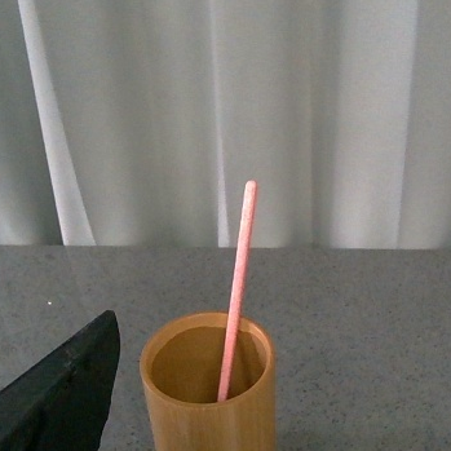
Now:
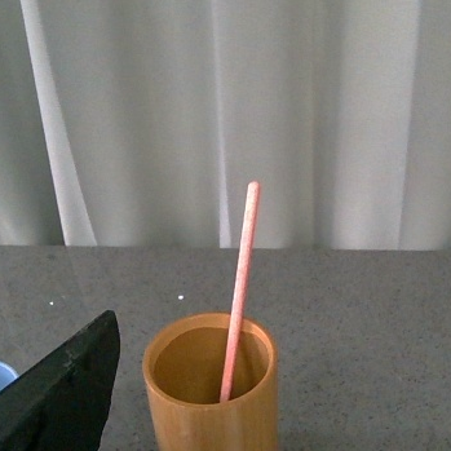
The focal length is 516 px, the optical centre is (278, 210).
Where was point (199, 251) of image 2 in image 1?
[197, 250]
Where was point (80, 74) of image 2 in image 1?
[78, 73]
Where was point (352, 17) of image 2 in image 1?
[349, 16]
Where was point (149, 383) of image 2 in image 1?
[146, 382]
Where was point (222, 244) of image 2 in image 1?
[221, 244]
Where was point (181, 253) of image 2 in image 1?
[180, 253]
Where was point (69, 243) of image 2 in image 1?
[67, 243]
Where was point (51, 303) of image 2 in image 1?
[49, 302]
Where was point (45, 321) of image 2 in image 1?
[44, 320]
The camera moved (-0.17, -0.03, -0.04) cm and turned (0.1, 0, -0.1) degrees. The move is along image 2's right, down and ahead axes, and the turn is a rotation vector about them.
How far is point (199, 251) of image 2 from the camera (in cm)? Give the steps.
Same point in image 1: (197, 250)
Lens distortion: small
Without the rotation = (197, 250) rotated by (-0.1, 0, 0.1) degrees = (197, 251)
Disparity in x = 197 - 199 = -2 px, too small to triangulate
Depth ≈ 65.1 cm
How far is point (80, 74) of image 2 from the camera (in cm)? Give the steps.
Same point in image 1: (78, 73)
Lens distortion: small
Without the rotation = (78, 73) rotated by (-0.1, 0, 0.1) degrees = (78, 74)
Disparity in x = 78 - 80 = -2 px, too small to triangulate
Depth ≈ 54.1 cm
